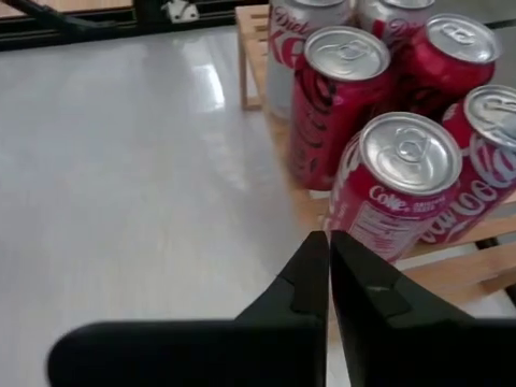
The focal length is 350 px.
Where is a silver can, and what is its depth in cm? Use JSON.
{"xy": [391, 17], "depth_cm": 27.3}
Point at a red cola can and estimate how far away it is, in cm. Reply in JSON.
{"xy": [343, 76], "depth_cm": 21.1}
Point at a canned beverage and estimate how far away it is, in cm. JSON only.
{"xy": [400, 165], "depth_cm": 18.1}
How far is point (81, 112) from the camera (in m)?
0.559
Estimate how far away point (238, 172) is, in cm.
52.5
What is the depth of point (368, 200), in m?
0.184
